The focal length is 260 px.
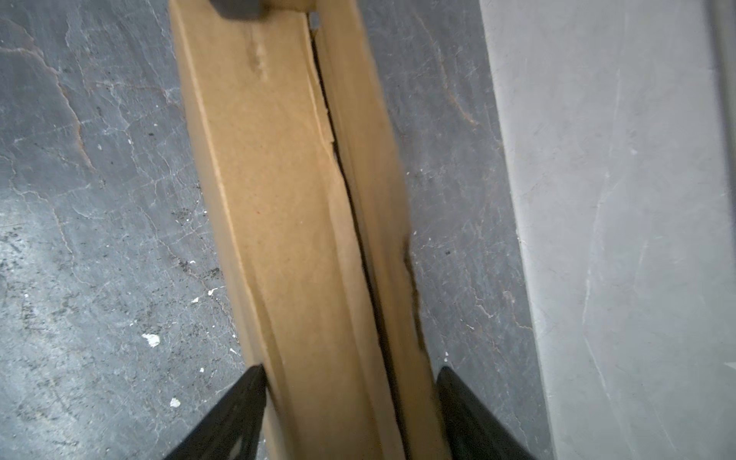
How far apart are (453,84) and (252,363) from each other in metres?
0.420

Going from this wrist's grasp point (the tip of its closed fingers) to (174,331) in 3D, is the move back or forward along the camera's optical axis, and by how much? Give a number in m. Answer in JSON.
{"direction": "forward", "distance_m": 0.118}

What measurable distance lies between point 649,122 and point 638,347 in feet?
0.945

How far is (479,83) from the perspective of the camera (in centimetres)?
41.0

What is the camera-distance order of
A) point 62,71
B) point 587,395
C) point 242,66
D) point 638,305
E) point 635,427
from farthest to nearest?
point 587,395
point 635,427
point 638,305
point 62,71
point 242,66

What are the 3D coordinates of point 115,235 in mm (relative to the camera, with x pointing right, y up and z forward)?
(-179, -3, 197)

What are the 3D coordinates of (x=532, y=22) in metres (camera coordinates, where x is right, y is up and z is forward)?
(0.277, 0.297, 0.394)

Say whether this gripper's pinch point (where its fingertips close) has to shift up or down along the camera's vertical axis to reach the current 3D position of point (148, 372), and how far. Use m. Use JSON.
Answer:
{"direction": "down", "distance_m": 0.053}

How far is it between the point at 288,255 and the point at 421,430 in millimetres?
68

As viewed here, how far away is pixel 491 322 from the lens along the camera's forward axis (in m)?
0.400

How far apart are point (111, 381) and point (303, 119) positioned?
0.239m

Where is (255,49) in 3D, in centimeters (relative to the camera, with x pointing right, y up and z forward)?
(-3.0, 5.4, 8.2)

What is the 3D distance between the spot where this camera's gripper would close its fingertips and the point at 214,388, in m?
0.190

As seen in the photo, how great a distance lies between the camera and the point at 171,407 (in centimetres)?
20.8

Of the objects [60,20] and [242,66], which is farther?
[60,20]

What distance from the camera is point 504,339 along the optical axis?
41.4 centimetres

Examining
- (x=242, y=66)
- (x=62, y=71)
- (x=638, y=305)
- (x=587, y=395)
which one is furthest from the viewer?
(x=587, y=395)

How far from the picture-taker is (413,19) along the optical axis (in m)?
0.351

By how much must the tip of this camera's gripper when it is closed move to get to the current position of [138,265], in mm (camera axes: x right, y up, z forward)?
(-165, 25, 109)

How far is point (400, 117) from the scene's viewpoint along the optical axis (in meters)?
0.333

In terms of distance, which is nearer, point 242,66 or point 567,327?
point 242,66

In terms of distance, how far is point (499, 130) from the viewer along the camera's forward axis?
1.407 feet

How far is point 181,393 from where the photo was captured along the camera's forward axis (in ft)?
0.696

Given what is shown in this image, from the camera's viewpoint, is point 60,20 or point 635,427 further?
point 635,427

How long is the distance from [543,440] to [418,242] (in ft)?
1.425

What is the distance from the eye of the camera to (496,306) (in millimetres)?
407

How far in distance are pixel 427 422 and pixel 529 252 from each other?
1.566 feet
